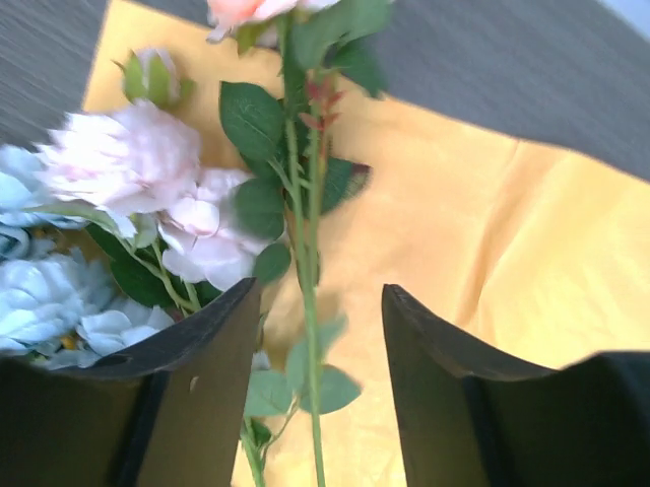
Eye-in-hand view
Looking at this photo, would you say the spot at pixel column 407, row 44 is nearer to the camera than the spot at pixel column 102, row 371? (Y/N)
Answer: N.
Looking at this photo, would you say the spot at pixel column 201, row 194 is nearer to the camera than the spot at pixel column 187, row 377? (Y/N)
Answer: N.
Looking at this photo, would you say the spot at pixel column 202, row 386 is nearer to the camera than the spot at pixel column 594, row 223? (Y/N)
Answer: Y.
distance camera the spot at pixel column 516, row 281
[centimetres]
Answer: 25.8
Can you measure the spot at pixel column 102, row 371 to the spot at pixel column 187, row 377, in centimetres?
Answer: 1.6
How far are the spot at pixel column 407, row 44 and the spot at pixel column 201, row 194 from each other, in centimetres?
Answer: 15.9
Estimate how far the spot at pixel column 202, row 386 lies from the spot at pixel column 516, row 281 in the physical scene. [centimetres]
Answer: 23.0
